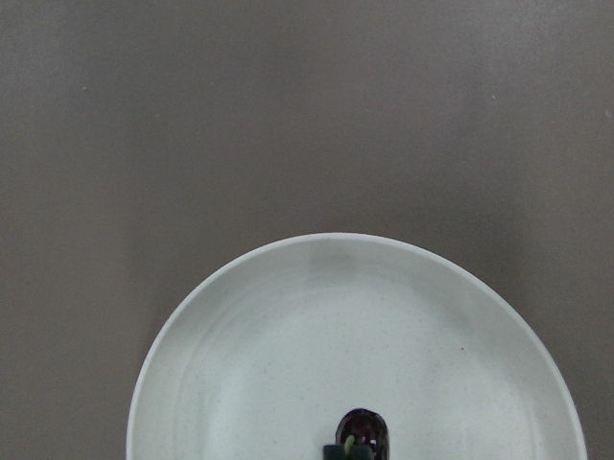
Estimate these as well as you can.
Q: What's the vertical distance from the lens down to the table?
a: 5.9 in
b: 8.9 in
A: b
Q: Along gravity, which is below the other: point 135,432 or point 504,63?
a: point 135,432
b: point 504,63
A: b
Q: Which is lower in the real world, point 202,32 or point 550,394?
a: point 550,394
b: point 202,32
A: b
